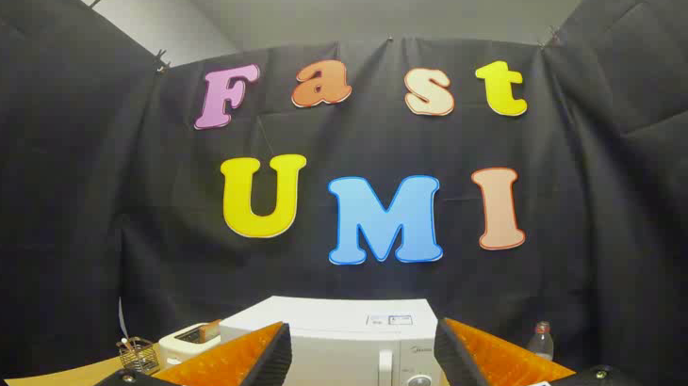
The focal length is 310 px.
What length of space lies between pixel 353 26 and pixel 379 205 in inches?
81.99

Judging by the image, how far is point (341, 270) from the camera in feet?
2.88

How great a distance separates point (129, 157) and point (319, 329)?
3.419ft

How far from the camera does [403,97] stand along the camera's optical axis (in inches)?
39.40

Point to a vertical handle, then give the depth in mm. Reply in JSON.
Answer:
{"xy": [386, 383], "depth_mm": 385}

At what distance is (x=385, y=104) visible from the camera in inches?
39.49

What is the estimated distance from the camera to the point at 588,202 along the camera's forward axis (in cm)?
71.4

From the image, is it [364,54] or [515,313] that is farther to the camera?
[364,54]

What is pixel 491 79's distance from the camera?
3.196 ft

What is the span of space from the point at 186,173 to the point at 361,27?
203.2cm

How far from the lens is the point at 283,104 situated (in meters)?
1.06

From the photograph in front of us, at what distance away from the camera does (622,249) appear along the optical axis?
55.2 cm

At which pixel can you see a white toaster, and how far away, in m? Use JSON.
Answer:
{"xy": [188, 339], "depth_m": 0.530}

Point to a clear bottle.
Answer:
(540, 339)

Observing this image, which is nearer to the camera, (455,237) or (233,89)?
(455,237)

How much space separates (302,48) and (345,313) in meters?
1.15

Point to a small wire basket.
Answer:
(138, 356)

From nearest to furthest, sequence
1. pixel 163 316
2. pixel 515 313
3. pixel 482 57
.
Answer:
pixel 515 313
pixel 163 316
pixel 482 57

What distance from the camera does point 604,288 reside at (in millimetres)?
581

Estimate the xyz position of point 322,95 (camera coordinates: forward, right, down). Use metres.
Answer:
(1.052, -0.079, -0.399)

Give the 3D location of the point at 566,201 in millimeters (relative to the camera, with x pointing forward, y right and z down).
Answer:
(763, 674, 25)
